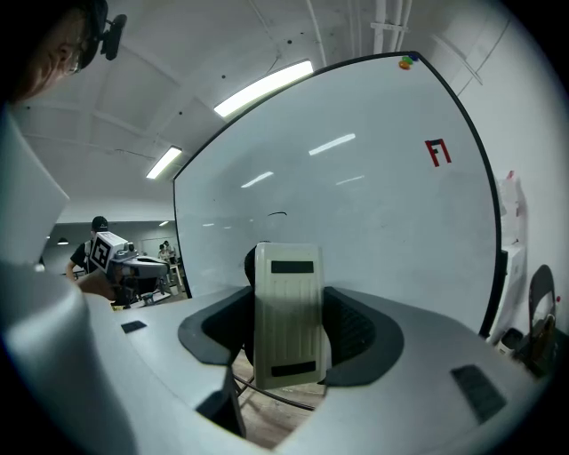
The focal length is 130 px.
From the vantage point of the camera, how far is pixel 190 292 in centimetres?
61.9

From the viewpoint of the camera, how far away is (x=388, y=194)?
0.224m

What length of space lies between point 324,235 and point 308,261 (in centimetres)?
20.3

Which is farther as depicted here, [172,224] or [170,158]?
[172,224]

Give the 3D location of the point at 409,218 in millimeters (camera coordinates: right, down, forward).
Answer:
(238, -10, 207)

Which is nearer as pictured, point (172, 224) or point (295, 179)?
point (295, 179)

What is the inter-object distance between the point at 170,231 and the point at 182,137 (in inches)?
175.69

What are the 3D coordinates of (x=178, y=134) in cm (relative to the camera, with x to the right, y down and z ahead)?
(-245.8, -202.3, 224.6)

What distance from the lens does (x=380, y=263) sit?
23.4 centimetres

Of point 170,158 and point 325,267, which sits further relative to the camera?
point 170,158

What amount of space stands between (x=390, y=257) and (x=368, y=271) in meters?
0.053

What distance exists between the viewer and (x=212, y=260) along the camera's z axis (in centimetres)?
47.4

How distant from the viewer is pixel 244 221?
0.388 m

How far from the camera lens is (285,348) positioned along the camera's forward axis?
0.075 metres

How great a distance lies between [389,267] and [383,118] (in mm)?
318

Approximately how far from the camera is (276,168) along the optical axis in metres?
0.332

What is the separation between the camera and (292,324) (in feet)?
0.270
